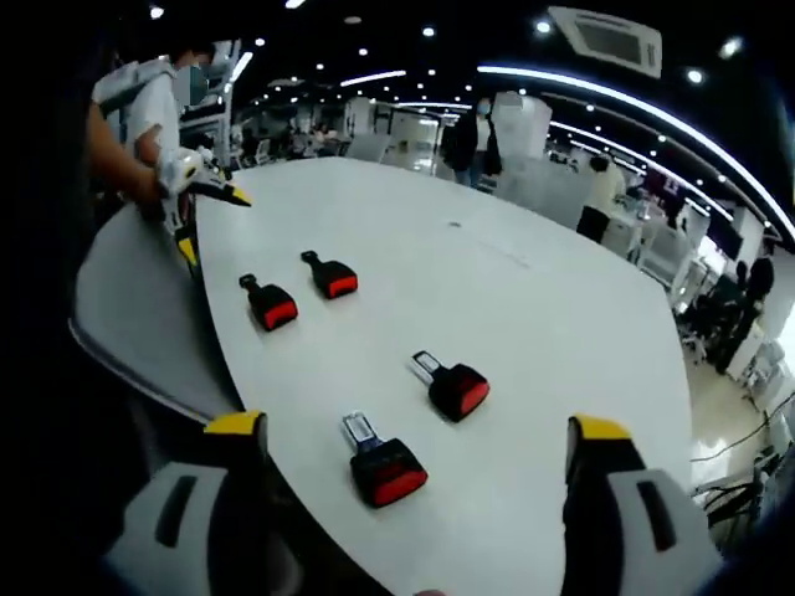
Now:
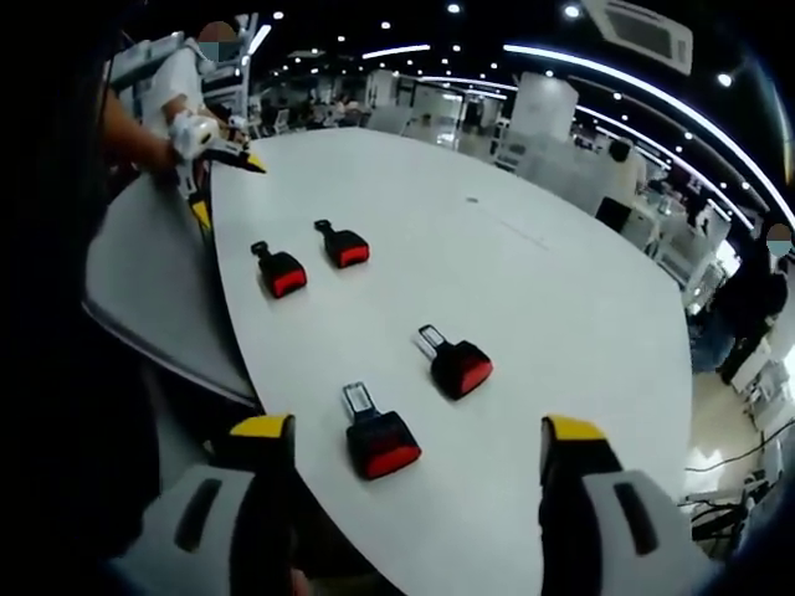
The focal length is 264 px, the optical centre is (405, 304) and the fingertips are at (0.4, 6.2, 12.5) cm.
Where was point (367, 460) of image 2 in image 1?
[373, 488]
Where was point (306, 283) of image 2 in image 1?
[296, 315]
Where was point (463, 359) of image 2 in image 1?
[461, 382]
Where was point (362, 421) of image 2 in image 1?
[365, 450]
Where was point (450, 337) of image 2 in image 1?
[445, 361]
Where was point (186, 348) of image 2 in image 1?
[175, 379]
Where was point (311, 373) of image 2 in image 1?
[309, 405]
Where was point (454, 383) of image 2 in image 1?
[453, 405]
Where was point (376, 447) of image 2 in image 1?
[382, 475]
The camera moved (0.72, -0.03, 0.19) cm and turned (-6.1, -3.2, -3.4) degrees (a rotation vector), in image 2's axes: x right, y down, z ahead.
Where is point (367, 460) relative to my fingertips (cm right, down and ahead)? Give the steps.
In image 1: (373, 488)
Lens distortion: too large to triangulate
Estimated depth ≈ 17.5 cm
Right of the camera ≈ -2.9 cm
Down from the camera ≈ 11.9 cm
Offset = (right, down, depth) - fingertips = (-2.9, 11.9, 17.5) - (0.4, 6.2, 12.5) = (-3.3, 5.7, 5.0) cm
Between the fingers? no
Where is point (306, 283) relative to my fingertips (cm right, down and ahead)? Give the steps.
In image 1: (296, 315)
Lens distortion: small
With the camera's turn undone = (296, 315) rotated by (6.1, 3.2, 3.4) degrees = (313, 281)
Disparity in x = 313 - 306 = 7 px, too small to triangulate
Estimated depth ≈ 32.4 cm
Right of the camera ≈ -12.8 cm
Down from the camera ≈ -2.7 cm
Offset = (right, down, depth) - fingertips = (-12.8, -2.7, 32.4) - (0.4, 6.2, 12.5) = (-13.2, -8.9, 19.9) cm
Between the fingers? no
